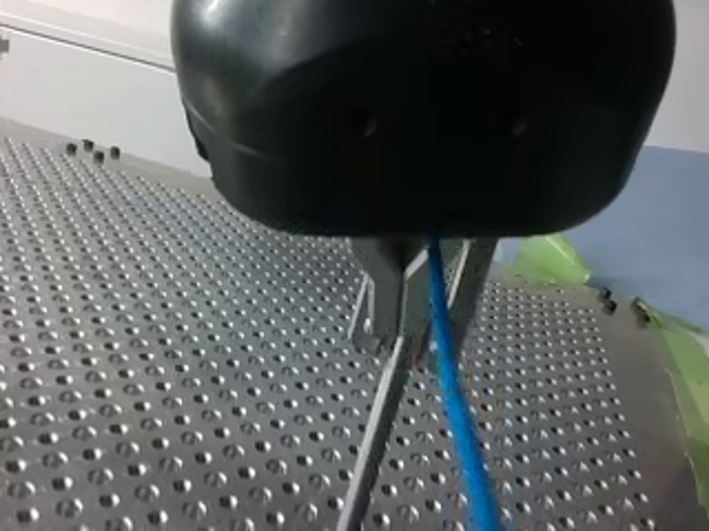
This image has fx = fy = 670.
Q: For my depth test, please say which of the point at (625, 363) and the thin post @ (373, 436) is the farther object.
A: the point at (625, 363)
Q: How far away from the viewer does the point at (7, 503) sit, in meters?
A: 0.239 m
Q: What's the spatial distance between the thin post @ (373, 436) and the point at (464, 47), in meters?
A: 0.150 m
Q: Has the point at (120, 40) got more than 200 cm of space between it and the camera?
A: no
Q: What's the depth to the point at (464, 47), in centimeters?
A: 7.3 cm
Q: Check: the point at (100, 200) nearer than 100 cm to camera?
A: yes
